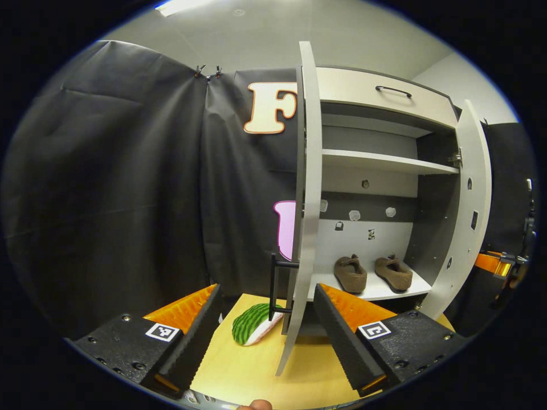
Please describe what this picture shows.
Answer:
A fisheye view shows a gripper with orange and black jaws facing an open cabinet that holds a pair of brown shoes, with black curtains and decorative letters to the left.
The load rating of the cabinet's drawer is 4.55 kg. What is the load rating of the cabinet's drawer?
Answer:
4.55 kg
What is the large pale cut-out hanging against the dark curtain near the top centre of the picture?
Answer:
A letter F
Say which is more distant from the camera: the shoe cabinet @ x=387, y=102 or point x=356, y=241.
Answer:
Point x=356, y=241.
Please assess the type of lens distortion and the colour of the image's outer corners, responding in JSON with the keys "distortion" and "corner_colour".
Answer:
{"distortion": "fisheye", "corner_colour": "black"}
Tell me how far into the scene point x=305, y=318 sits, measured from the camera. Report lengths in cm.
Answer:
53.4 centimeters, roughly.
